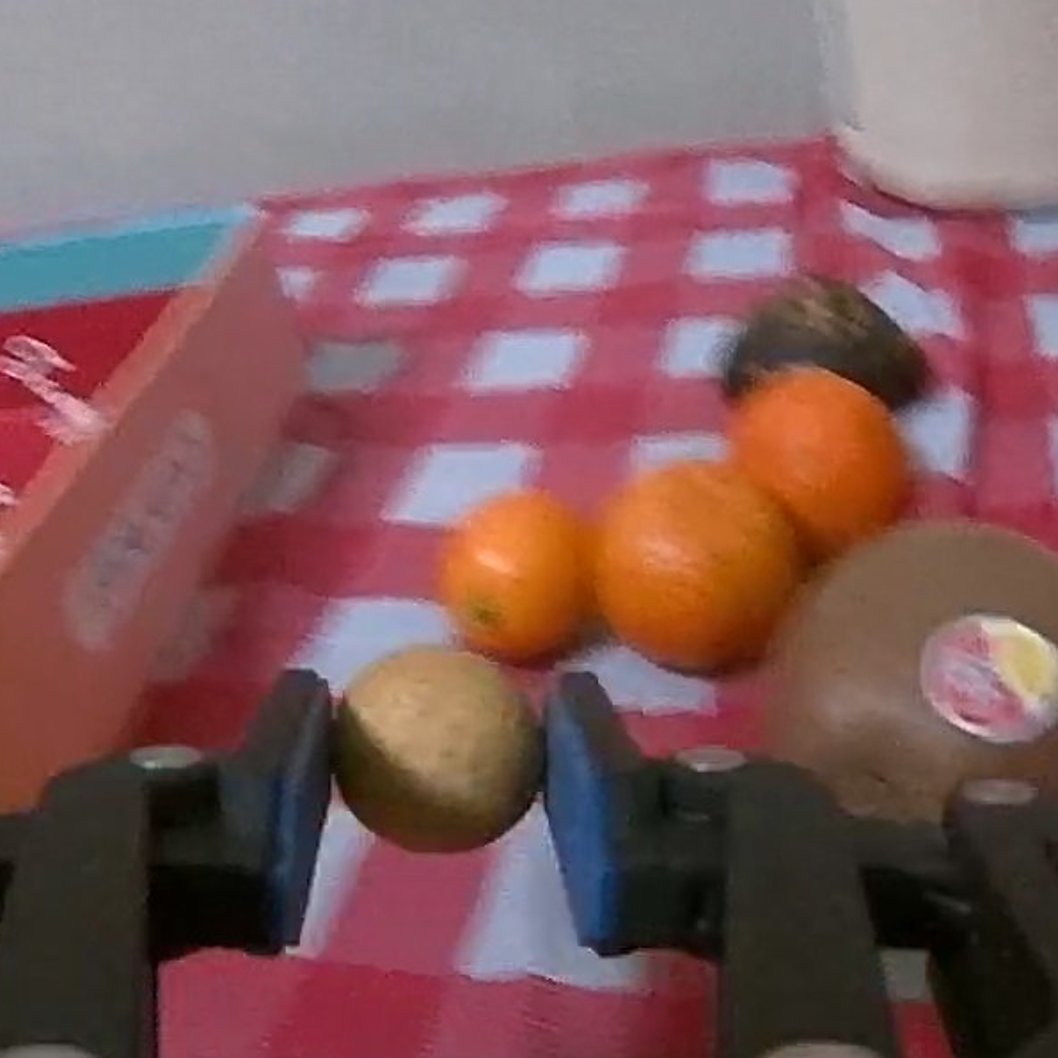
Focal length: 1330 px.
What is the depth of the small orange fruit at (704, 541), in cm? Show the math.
True span ≈ 3.6 cm
Opposite edges: (642, 652), (743, 474)
Span in pixels = √((743 - 642)² + (652 - 474)²) = 205 px
Distance = focal length × true span / span in pixels = 1330 × 3.6 / 205 = 23.4 cm
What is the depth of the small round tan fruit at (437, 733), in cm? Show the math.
True span ≈ 2.0 cm
Opposite edges: (437, 647), (437, 851)
Span in pixels = 851 - 647 = 204 px
Distance = focal length × true span / span in pixels = 1330 × 2.0 / 204 = 13.0 cm
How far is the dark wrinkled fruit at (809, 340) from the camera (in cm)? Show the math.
True span ≈ 4.3 cm
Opposite edges: (733, 336), (918, 346)
Span in pixels = √((918 - 733)² + (346 - 336)²) = 185 px
Distance = focal length × true span / span in pixels = 1330 × 4.3 / 185 = 30.9 cm
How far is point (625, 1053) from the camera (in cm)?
17.1
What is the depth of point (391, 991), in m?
0.188
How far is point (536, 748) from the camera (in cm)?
12.8
